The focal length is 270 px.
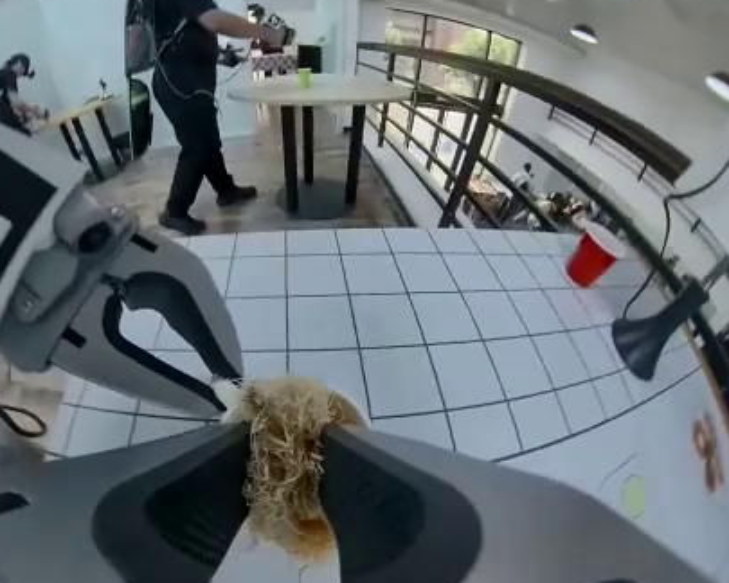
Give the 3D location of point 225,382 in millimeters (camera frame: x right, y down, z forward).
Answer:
(-80, 55, 141)

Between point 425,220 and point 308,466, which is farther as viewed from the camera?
point 425,220

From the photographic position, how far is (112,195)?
176.3 centimetres

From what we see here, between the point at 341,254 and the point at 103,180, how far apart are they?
10.786 feet

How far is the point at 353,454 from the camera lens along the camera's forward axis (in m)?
0.078

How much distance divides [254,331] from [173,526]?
8.81 inches

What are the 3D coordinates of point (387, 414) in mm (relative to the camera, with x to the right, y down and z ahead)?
(23, 106, 228)

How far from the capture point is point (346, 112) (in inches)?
112.19

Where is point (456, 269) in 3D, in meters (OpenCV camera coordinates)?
(0.122, -0.029, 0.366)

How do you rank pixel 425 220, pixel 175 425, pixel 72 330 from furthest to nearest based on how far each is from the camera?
pixel 425 220 → pixel 175 425 → pixel 72 330

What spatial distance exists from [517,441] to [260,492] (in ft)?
0.789

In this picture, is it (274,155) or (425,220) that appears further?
(274,155)

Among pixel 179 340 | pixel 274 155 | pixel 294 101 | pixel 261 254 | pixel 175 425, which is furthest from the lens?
pixel 274 155

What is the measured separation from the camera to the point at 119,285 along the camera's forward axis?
0.108 metres

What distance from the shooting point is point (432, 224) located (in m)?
1.590

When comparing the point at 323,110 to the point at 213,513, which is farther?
the point at 323,110

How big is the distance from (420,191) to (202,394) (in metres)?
1.926

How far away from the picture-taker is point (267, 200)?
180.9 centimetres

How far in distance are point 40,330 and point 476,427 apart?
317mm

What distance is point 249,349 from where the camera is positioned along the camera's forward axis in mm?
242

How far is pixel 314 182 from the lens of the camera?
2024 mm

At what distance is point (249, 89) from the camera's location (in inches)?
43.39

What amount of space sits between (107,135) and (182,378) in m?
3.613
